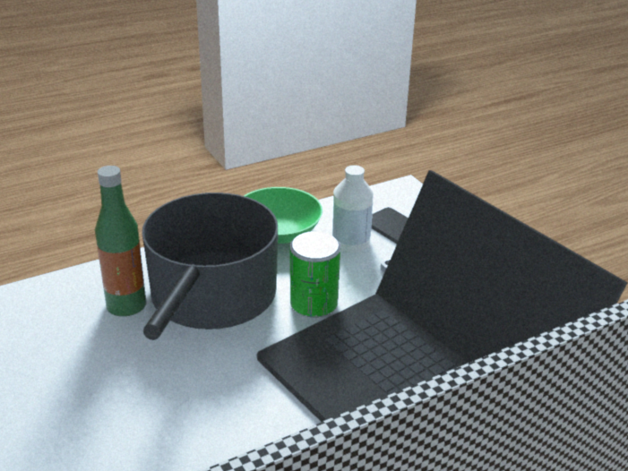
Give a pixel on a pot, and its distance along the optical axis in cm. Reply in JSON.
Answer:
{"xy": [210, 243], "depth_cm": 137.3}

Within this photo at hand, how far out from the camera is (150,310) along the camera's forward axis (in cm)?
126.2

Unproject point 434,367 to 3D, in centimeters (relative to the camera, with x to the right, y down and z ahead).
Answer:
(16.6, 18.2, 115.0)

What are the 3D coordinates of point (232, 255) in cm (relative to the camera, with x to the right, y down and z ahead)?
(-13.4, 3.3, 137.6)

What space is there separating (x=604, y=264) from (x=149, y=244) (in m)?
1.977

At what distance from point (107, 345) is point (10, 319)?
16.1 centimetres

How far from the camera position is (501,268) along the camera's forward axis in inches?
44.55

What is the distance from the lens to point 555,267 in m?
1.074

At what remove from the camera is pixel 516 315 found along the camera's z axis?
111.1cm

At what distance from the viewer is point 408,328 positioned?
1.220 meters

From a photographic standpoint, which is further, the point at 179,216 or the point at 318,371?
the point at 179,216

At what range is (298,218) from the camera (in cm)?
146.5

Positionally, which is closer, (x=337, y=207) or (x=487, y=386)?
(x=487, y=386)

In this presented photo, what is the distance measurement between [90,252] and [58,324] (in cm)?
163.0

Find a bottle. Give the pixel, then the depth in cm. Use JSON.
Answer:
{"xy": [118, 248], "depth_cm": 118.1}

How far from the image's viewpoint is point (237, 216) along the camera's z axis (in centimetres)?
134.1

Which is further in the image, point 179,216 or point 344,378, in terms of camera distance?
point 179,216

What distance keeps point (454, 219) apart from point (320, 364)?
0.918ft

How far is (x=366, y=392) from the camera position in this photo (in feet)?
3.640

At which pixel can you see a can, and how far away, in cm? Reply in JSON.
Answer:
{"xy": [314, 274], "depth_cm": 120.5}
